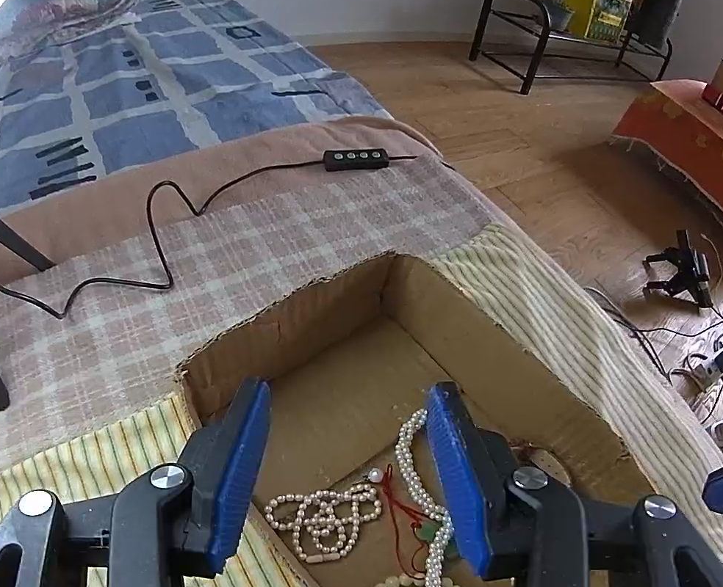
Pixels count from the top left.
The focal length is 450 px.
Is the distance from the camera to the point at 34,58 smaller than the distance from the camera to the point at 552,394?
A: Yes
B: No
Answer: B
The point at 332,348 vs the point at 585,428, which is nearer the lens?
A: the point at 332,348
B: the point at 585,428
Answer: B
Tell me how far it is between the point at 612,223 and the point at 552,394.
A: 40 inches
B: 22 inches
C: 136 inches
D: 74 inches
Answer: A
